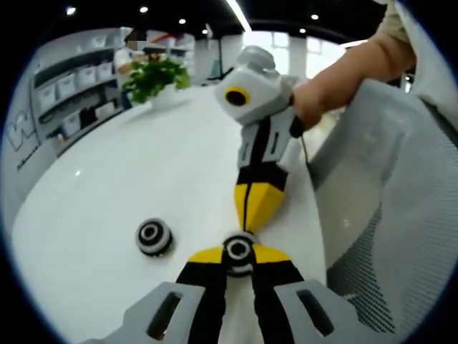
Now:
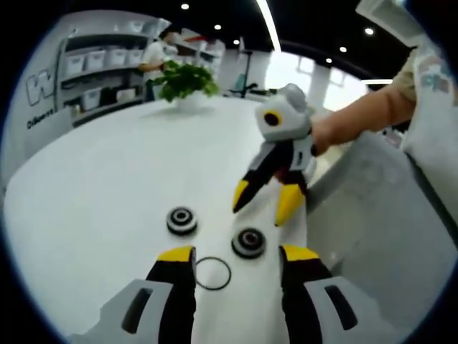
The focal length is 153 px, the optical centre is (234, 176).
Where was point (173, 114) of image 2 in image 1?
[150, 115]
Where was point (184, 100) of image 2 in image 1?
[157, 98]
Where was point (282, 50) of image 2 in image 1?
[252, 29]
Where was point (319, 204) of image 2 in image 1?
[325, 179]
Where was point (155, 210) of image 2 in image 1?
[128, 227]
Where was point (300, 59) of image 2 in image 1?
[272, 34]
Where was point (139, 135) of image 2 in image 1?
[115, 145]
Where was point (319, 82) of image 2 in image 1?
[297, 53]
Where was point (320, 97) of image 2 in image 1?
[300, 68]
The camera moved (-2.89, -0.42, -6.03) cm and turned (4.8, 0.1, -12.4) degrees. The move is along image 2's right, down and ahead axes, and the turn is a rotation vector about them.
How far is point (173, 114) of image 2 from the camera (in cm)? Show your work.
In image 1: (150, 115)
Lens distortion: too large to triangulate
Estimated depth ≈ 69.6 cm
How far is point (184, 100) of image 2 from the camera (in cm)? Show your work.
In image 1: (157, 98)
Lens distortion: too large to triangulate
Estimated depth ≈ 71.1 cm
